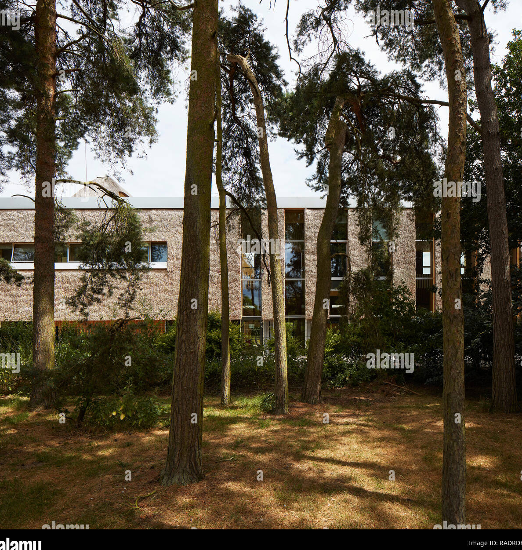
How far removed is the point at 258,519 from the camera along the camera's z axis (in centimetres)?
443

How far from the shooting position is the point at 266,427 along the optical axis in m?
8.26

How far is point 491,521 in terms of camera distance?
4.27m

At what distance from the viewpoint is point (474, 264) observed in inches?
549

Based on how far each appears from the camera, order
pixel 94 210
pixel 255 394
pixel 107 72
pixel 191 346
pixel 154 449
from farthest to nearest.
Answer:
pixel 94 210, pixel 255 394, pixel 107 72, pixel 154 449, pixel 191 346

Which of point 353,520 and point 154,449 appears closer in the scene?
point 353,520

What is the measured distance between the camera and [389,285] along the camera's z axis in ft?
44.1

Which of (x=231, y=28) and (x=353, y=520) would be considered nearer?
(x=353, y=520)

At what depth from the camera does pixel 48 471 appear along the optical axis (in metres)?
6.12

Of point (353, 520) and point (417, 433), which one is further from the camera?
point (417, 433)

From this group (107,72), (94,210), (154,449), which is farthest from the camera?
(94,210)

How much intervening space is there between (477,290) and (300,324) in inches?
383

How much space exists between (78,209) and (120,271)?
10342 millimetres

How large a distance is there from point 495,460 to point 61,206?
12.1 metres

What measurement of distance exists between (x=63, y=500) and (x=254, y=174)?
8674mm

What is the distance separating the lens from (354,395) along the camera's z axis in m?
11.6

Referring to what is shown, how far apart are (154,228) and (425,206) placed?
9.71 meters

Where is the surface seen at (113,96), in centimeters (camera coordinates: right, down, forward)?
(-391, -474, 1047)

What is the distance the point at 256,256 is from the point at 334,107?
9.65 m

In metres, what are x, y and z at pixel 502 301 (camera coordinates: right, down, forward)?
(5.37, 0.58, 8.86)

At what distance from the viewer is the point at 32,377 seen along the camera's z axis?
8984mm

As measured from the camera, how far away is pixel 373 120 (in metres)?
11.2
